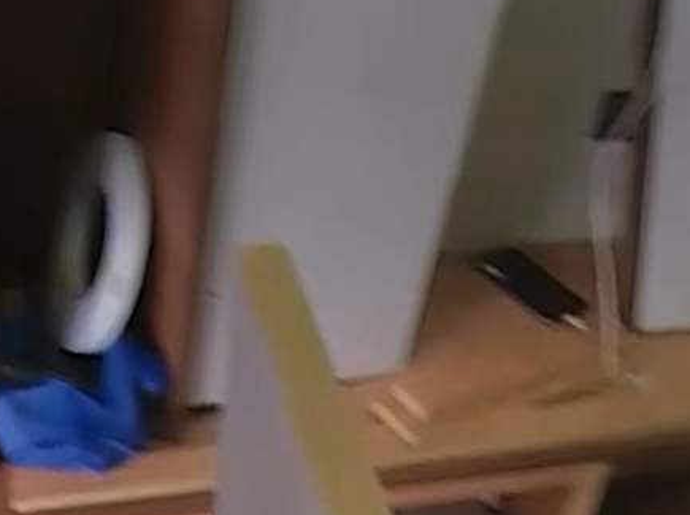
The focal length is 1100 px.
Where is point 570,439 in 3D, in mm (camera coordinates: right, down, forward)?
(271, 220, 1342)

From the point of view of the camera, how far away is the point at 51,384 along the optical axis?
1.22m

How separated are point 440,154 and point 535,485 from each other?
16.48 inches

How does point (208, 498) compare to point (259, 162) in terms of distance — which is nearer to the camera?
point (208, 498)

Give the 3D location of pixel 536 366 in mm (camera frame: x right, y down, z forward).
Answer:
(240, 138, 1398)

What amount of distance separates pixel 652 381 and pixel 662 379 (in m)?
0.01

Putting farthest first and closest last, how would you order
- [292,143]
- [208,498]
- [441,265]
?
[441,265], [292,143], [208,498]

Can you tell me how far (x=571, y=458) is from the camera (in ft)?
4.44

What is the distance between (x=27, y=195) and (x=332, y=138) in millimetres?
389

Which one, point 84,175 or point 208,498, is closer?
point 208,498

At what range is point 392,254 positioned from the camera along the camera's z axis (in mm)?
1579

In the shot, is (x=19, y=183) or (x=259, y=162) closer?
(x=19, y=183)

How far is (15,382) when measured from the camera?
1.23 m

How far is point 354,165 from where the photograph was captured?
1.45m

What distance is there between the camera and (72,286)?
4.614ft

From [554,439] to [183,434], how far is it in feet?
1.46

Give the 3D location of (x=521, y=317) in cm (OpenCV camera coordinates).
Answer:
(24.4, 8.4, 154.8)

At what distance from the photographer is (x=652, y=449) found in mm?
1376

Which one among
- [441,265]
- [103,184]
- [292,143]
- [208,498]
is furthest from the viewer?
[441,265]

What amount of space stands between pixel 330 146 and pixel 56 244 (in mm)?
374

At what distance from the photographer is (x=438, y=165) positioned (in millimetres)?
1397

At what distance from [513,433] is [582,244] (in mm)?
402

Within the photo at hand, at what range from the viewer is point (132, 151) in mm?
1312
